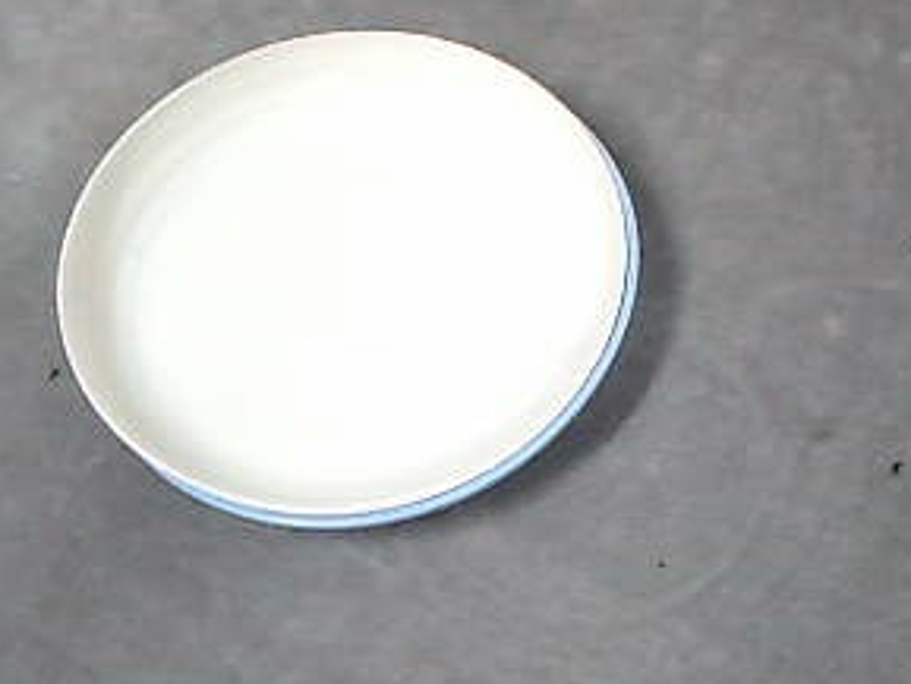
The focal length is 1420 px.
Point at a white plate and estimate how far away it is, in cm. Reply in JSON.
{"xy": [345, 282], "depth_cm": 51.7}
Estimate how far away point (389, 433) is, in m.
0.483
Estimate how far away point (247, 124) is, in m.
0.558
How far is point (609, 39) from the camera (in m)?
0.550
